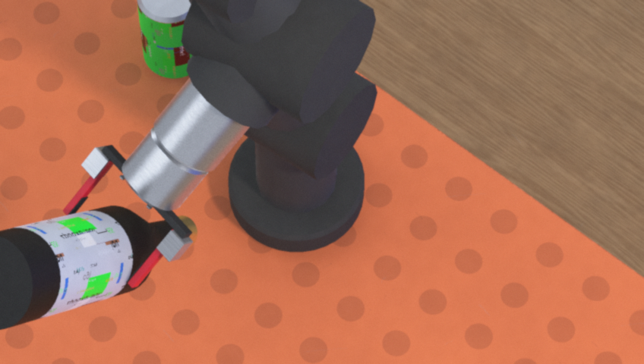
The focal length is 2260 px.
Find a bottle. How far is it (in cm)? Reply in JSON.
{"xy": [74, 261], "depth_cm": 180.7}
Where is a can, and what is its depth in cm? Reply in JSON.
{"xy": [164, 36], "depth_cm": 230.9}
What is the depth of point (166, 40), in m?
2.31
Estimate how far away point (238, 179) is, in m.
2.30
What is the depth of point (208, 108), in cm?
180.3
